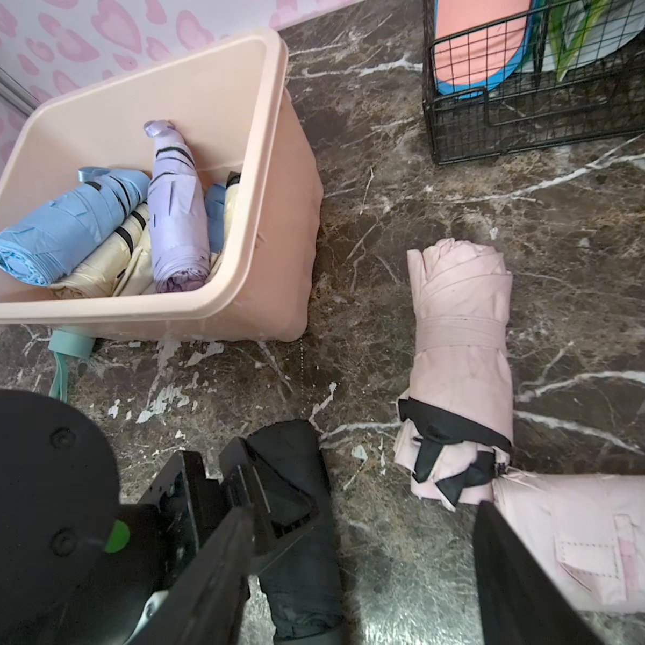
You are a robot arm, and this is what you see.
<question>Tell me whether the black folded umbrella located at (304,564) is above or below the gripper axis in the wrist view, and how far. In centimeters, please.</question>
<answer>down by 16.2 centimeters</answer>
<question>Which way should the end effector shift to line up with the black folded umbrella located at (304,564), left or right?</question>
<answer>left</answer>
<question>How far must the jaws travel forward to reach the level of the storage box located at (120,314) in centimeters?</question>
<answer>roughly 14.4 centimeters</answer>
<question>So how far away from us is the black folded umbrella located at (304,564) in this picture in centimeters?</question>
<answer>roughly 24.9 centimeters</answer>
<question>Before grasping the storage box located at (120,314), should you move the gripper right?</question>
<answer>no</answer>
